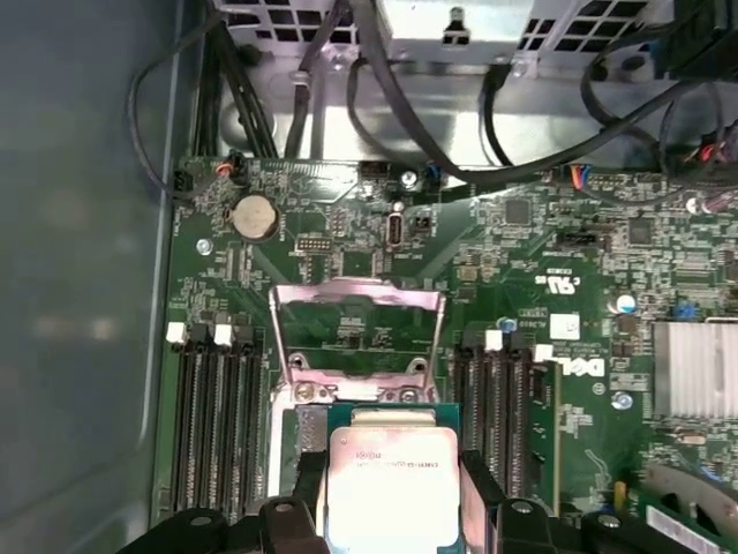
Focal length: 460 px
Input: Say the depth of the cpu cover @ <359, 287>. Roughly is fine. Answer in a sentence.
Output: The cpu cover @ <359, 287> appears at a camera distance of 16 cm.
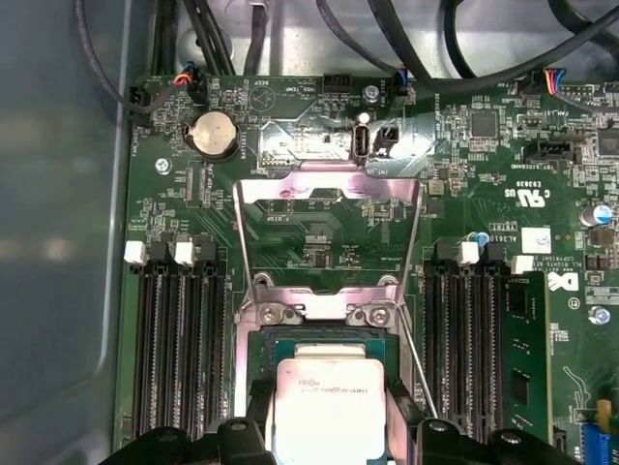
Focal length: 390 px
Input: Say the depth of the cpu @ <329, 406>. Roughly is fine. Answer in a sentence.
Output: The cpu @ <329, 406> appears at a camera distance of 15 cm.
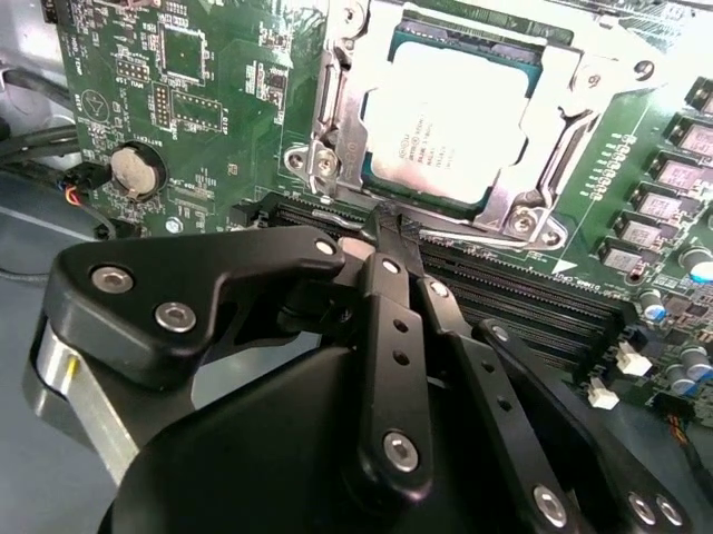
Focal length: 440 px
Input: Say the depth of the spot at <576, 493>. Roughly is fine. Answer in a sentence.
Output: The spot at <576, 493> appears at a camera distance of 8 cm.
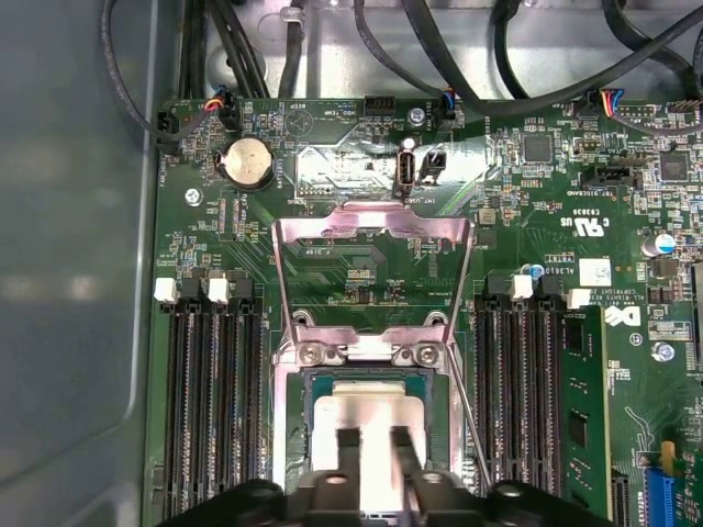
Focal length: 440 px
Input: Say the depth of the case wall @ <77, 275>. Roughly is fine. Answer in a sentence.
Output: The case wall @ <77, 275> appears at a camera distance of 14 cm.
